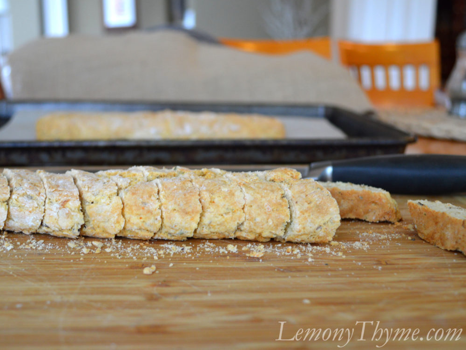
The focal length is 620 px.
how far the unsliced biscotti log located at <156, 125> from the biscotti slice located at <363, 202>
In cm, please. A rough figure will do.
Answer:
23
how far the parchment paper located at <290, 124> from the burlap cloth located at <173, 72>
In cm, please. A rough figure will do.
Answer:
21
how far pixel <443, 241> from pixel <193, 158>
In cm, please. A rough figure will do.
Answer:
21
how far pixel <85, 203> from pixel <110, 54>
In cm, please. A rough figure will do.
Answer:
45
The unsliced biscotti log located at <156, 125> or the biscotti slice located at <363, 202>, which one's closer?
Answer:
biscotti slice
How far off is the parchment paper located at <290, 124> from whoever took this picture (cm)? A rough figure will do.
Answer:
65
Estimate the extra distance from the camera to pixel <110, 54> compared with pixel <193, 158>. In cm, please. A rough figure will do.
Answer:
31
